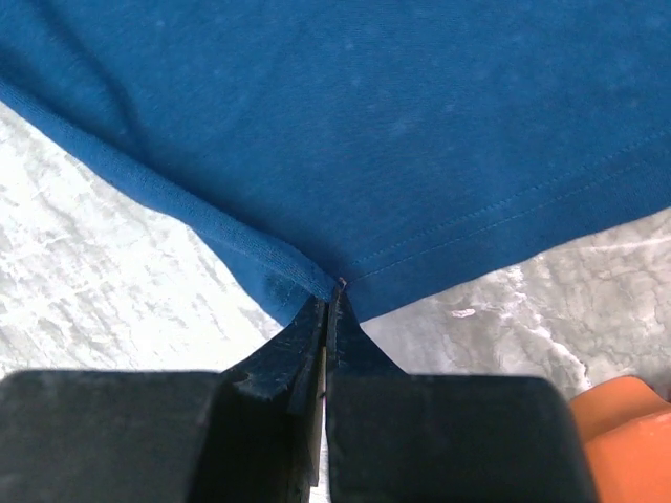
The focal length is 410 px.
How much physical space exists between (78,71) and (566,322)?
7.64 inches

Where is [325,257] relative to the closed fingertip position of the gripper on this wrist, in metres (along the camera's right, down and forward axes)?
(-0.001, -0.016, 0.002)

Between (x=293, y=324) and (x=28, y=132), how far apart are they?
0.122m

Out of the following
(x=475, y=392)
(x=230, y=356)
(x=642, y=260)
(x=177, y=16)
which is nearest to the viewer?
(x=475, y=392)

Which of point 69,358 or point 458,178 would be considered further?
point 69,358

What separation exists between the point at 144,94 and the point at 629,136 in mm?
153

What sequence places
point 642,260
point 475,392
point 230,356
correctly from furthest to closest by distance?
point 230,356
point 642,260
point 475,392

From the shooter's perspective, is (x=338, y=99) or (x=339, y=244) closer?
(x=338, y=99)

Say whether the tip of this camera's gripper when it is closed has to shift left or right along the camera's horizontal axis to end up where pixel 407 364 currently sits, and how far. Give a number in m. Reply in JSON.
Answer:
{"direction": "right", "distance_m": 0.032}

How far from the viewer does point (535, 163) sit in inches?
5.13

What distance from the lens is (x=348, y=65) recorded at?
0.405 feet

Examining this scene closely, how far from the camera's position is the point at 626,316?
0.155 m

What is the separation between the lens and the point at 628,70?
0.117 metres

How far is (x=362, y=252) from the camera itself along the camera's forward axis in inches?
5.86

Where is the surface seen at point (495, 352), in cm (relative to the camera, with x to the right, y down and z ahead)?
(6.2, 4.2, 16.8)

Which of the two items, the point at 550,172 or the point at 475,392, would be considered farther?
the point at 550,172

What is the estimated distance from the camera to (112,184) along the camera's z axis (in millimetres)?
146

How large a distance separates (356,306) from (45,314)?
141mm

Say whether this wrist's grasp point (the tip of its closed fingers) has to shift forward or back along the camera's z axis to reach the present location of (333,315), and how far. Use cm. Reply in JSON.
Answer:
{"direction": "back", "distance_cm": 3.3}

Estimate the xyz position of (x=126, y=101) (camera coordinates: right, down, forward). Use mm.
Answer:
(-72, -49, 135)

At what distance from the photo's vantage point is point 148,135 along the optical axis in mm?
139

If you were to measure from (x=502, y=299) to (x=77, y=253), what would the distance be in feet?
0.558

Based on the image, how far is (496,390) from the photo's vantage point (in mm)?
33

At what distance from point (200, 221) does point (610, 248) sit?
14.5 centimetres

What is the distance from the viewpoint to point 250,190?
0.144m

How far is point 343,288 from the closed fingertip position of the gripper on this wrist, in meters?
0.007

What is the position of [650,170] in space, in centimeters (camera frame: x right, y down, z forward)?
(9.6, -2.5, 12.8)
